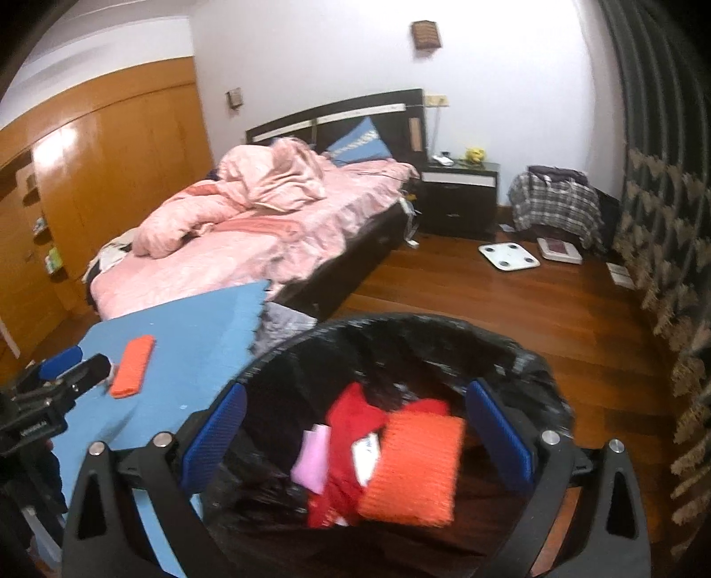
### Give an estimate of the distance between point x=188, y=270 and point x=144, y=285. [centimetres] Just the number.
19.6

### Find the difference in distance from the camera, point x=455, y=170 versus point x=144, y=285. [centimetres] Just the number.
71.1

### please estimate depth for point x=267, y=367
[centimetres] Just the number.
30.2

